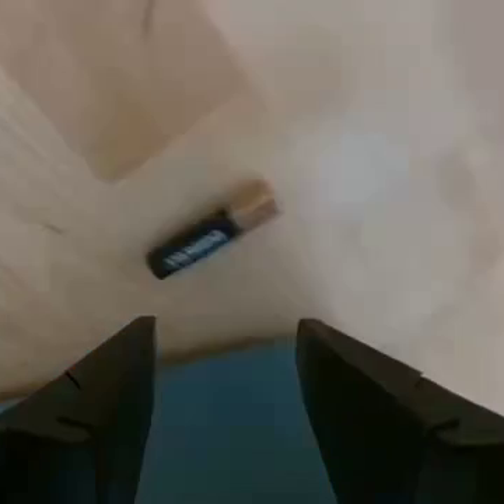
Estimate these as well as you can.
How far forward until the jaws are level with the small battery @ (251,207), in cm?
3.9cm.
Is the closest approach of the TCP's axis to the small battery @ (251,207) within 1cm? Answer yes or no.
No.
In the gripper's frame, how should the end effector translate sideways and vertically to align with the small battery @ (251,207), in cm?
Right 0.8cm / up 2.1cm.
